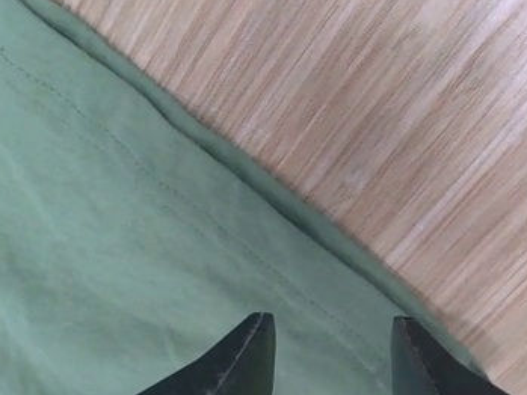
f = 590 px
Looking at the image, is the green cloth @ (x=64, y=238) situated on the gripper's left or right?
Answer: left
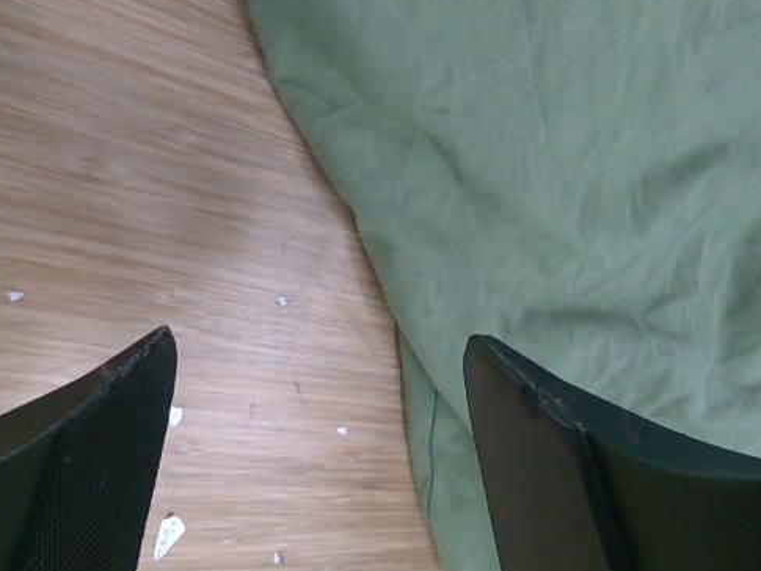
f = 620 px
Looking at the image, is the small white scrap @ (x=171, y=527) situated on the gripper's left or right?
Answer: left
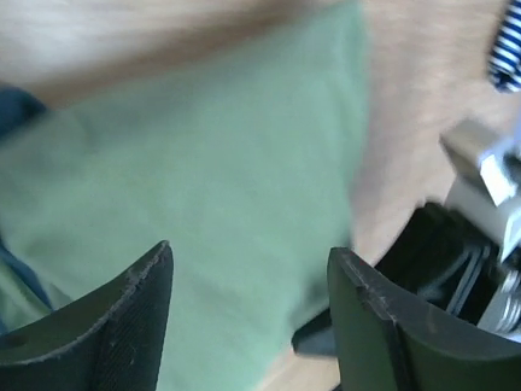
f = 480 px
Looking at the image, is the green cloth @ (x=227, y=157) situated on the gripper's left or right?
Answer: left
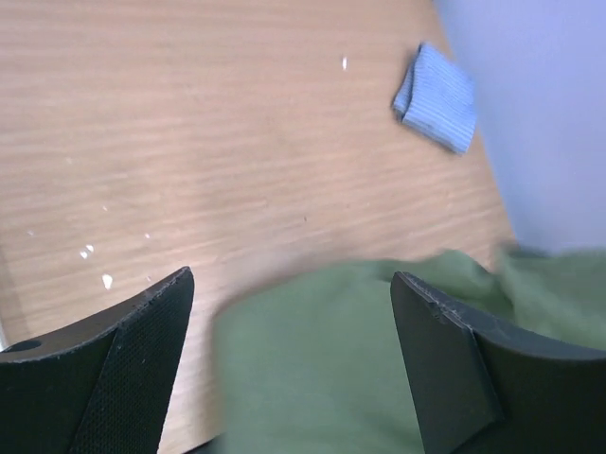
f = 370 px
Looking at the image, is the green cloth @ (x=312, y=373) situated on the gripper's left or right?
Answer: right
